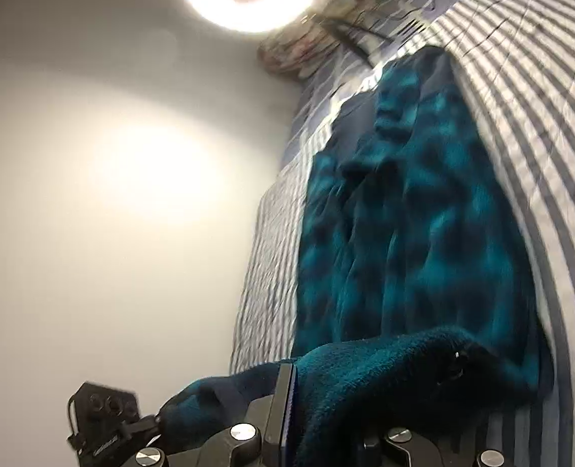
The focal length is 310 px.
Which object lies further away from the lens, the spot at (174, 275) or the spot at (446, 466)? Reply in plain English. Given the spot at (174, 275) and the spot at (446, 466), the farther one from the lens is the spot at (174, 275).
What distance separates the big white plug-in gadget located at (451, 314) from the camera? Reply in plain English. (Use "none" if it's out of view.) none
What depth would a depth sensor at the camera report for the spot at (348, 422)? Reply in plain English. The photo places the spot at (348, 422) at a depth of 7.9 centimeters.
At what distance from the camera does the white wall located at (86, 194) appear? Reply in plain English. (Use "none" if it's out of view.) Seen from the camera, the white wall located at (86, 194) lies at a depth of 67.2 centimeters.
